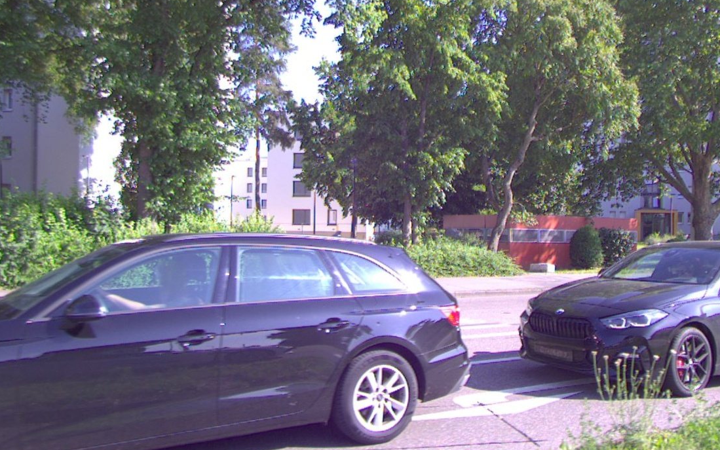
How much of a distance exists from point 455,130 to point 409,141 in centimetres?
158

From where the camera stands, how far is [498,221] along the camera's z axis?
23154 mm

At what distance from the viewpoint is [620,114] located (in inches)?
910

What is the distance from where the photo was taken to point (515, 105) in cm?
2362

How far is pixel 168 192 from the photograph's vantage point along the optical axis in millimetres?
18134

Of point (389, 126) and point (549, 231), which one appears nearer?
point (389, 126)

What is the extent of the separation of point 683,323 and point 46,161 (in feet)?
124

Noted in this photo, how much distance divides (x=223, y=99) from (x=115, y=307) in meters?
15.0

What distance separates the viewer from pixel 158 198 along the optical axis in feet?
57.8

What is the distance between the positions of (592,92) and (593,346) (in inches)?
655

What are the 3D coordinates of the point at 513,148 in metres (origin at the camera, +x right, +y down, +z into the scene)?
(6.59, -3.14, 27.31)

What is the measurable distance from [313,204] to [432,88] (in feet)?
148

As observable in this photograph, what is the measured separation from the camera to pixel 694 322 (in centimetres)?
622

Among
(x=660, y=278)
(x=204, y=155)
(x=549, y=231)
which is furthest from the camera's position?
(x=549, y=231)

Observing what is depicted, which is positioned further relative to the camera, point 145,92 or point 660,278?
point 145,92

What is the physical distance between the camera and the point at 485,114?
20.9 meters

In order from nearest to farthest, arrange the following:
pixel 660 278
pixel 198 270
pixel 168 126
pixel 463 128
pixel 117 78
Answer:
pixel 198 270 < pixel 660 278 < pixel 117 78 < pixel 168 126 < pixel 463 128

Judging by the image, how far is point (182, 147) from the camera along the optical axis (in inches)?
706

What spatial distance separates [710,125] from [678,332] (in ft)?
83.5

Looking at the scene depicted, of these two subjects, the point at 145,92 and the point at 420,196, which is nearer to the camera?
the point at 145,92

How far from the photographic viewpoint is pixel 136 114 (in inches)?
665

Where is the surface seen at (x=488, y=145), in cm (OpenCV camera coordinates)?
(481, -288, 2396)

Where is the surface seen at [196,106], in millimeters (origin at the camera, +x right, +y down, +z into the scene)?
(-4415, -3088, 17583)
